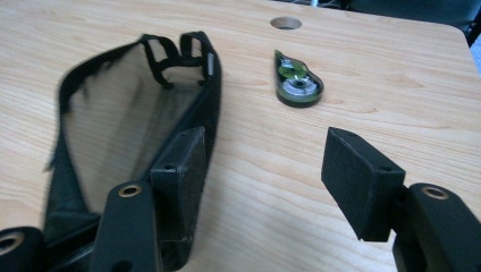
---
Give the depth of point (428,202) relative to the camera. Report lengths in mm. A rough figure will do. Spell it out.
Sixty-two millimetres
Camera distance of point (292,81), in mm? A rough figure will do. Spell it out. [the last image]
Two hundred sixty-one millimetres
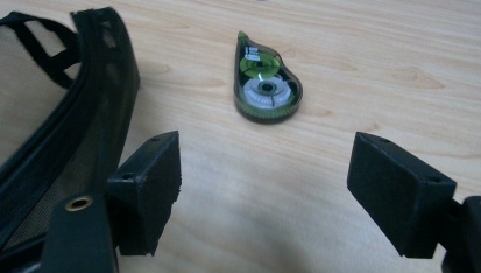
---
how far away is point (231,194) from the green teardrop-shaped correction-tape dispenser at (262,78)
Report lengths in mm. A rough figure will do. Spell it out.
Eighty-seven millimetres
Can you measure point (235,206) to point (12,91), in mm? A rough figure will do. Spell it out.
Two hundred two millimetres
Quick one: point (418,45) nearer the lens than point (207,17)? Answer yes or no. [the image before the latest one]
Yes
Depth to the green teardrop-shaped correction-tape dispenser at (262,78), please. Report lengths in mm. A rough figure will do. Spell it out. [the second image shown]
One hundred eighty-five millimetres
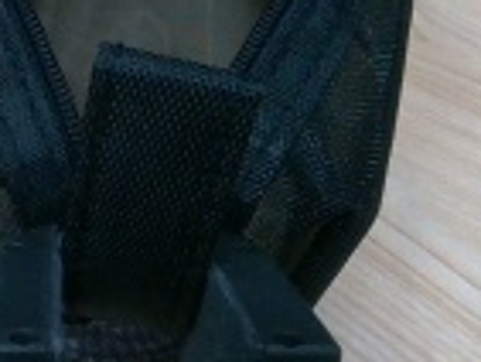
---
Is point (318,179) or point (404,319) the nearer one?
Point (318,179)
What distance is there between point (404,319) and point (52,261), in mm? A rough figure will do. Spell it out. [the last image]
One hundred four millimetres
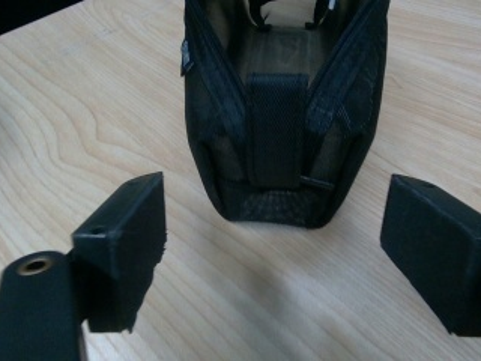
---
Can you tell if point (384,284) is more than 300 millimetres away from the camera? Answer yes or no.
No
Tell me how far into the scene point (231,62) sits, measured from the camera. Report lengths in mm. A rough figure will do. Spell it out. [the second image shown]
Two hundred nineteen millimetres
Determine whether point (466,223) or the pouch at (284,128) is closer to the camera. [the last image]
Point (466,223)
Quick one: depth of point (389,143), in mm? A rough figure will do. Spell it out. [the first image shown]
Two hundred twenty-one millimetres
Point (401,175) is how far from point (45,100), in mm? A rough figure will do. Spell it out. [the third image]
One hundred twenty-six millimetres
